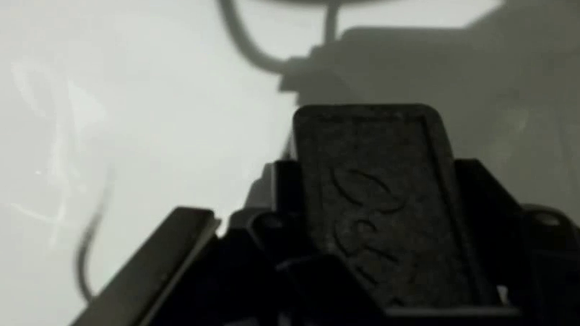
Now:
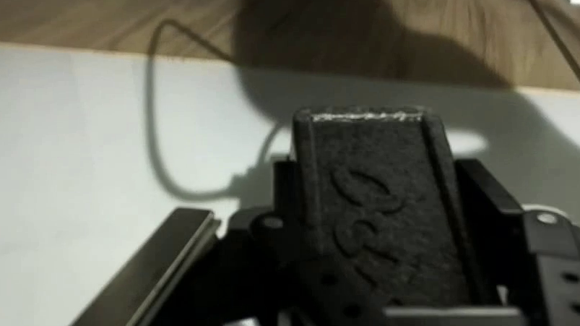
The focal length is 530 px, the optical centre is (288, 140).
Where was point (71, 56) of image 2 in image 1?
out of view
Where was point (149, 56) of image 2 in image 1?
out of view
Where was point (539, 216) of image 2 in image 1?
on the gripper
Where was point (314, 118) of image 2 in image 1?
moved
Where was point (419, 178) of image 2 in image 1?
moved
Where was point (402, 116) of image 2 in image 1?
moved
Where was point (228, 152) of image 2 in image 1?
out of view
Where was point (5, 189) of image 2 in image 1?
out of view
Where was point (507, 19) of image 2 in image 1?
out of view
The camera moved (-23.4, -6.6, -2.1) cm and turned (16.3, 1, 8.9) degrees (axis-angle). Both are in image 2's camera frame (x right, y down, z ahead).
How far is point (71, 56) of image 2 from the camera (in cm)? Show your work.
Match in image 1: out of view, so can't triangulate
Estimated depth ≈ 62.5 cm
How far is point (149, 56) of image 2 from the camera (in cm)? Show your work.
Match in image 1: out of view, so can't triangulate
Estimated depth ≈ 63.1 cm
